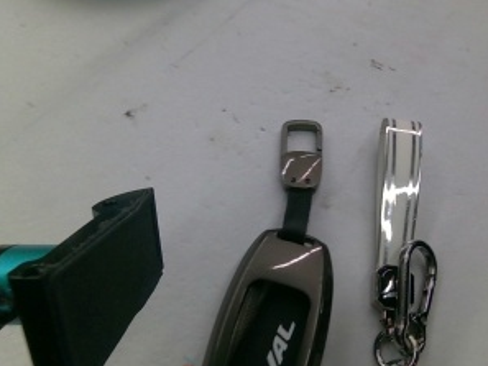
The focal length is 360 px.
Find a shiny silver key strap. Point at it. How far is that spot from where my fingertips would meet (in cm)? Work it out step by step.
Where the fingertips would meet: pixel (324, 207), depth ≈ 11.4 cm
Shiny silver key strap: pixel (403, 312), depth ≈ 14.1 cm
Forward = object depth - fingertip depth = 14.1 - 11.4 = 2.7 cm
Right of the fingertips ≈ 3.3 cm
Down from the fingertips ≈ 4.4 cm
Distance = sqrt(forward^2 + right^2 + down^2) = sqrt(2.7^2 + 3.3^2 + 4.4^2) = 6.1 cm
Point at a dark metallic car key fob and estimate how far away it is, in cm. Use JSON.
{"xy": [267, 347], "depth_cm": 12.8}
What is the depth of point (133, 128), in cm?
19.2
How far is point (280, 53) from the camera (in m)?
0.220
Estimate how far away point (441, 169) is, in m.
0.183
